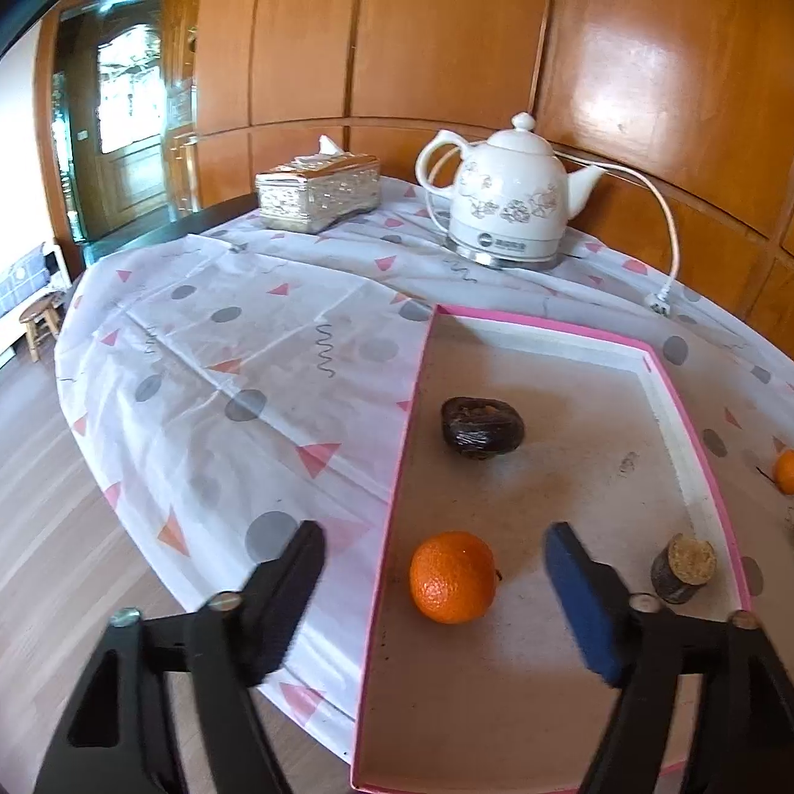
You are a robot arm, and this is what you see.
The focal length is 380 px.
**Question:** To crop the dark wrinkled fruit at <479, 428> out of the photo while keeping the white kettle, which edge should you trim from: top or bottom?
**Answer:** bottom

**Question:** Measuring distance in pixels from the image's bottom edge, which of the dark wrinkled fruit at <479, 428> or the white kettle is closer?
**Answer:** the dark wrinkled fruit

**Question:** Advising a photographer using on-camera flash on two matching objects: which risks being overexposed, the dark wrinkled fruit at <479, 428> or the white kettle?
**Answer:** the dark wrinkled fruit

